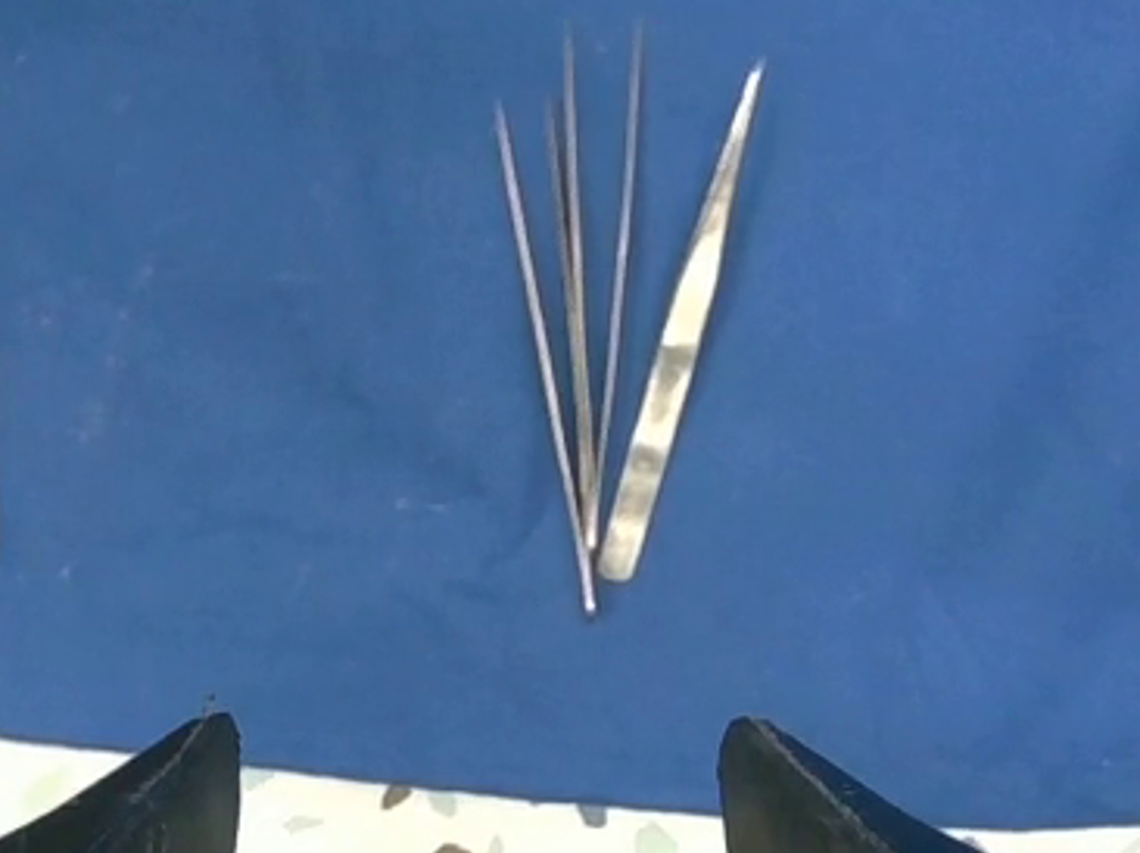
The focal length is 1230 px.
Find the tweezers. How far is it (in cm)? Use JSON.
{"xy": [655, 431], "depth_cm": 31.8}
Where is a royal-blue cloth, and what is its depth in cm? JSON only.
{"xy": [238, 48], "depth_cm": 30.5}
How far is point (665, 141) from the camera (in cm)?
30.3
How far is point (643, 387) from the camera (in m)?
0.316
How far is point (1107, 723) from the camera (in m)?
0.323
